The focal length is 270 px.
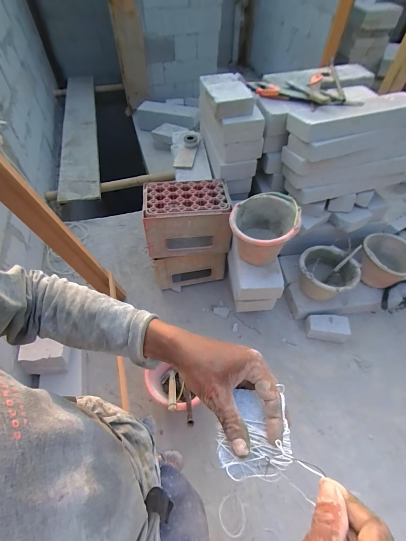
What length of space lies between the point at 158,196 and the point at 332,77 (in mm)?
1192

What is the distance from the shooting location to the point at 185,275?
165.6 centimetres

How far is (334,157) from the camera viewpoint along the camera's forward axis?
1.310 metres

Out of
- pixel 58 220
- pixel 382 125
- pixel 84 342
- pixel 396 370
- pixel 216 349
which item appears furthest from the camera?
pixel 396 370

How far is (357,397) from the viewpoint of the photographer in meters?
1.326

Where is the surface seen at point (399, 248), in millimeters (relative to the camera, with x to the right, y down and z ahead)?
(1155, -126, 1627)

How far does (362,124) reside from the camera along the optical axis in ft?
4.125

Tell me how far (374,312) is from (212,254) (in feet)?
3.386

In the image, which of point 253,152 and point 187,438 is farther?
point 253,152

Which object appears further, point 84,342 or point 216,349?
point 84,342

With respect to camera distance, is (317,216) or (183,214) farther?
(317,216)

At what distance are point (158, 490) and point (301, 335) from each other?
1289 mm

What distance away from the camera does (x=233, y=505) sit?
105.3 cm

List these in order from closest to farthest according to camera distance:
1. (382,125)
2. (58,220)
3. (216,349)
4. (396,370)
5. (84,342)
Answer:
(216,349)
(84,342)
(58,220)
(382,125)
(396,370)

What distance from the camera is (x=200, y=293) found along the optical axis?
5.436 feet

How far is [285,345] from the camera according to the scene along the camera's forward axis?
58.69 inches

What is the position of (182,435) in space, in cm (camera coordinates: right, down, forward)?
(-9.7, 77.4, 122.1)

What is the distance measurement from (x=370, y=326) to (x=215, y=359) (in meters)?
1.602

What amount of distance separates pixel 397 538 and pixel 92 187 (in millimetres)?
2629

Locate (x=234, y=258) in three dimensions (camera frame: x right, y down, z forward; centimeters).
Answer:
(15.7, -5.7, 136.4)

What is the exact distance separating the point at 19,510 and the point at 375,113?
5.434 feet

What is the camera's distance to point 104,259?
1.931 metres

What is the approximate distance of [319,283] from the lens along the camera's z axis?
1.430 metres
